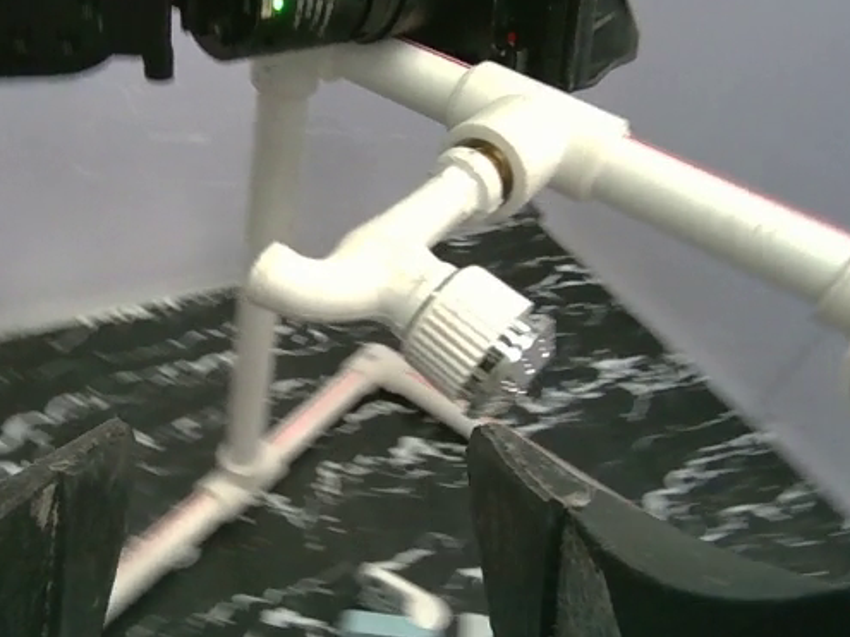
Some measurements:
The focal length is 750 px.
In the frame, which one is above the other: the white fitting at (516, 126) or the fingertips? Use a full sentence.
The white fitting at (516, 126) appears above the fingertips in the frame.

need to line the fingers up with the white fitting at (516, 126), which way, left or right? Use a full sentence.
Horizontally, the white fitting at (516, 126) is offset from the gripper to the right.

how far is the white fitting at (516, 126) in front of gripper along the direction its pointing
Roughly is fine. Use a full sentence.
The white fitting at (516, 126) lies ahead of the gripper tips, along the gripper axis, by 14 centimetres.

